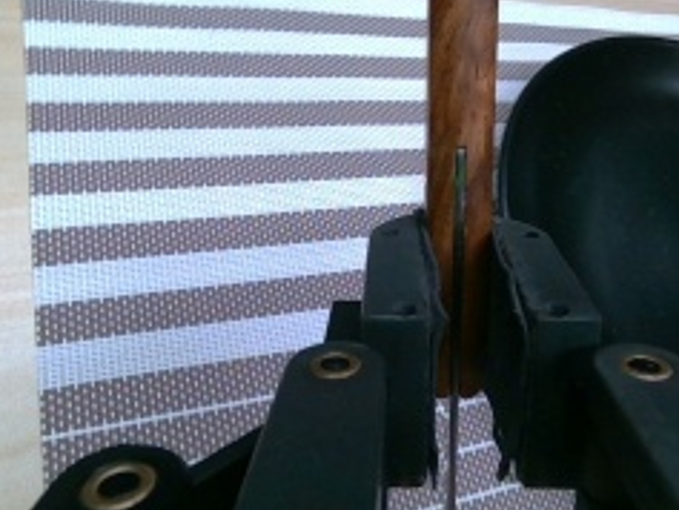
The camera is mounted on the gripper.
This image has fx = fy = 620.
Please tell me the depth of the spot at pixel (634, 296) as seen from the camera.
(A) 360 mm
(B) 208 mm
(B) 208 mm
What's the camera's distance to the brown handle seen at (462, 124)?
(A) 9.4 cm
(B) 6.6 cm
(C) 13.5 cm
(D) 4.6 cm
(A) 9.4 cm
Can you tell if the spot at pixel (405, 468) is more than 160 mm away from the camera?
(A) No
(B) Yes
(A) No
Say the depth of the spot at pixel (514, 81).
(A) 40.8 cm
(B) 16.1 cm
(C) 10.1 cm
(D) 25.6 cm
(D) 25.6 cm
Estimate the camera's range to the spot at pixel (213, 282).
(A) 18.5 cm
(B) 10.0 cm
(A) 18.5 cm
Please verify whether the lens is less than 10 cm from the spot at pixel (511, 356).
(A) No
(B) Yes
(B) Yes
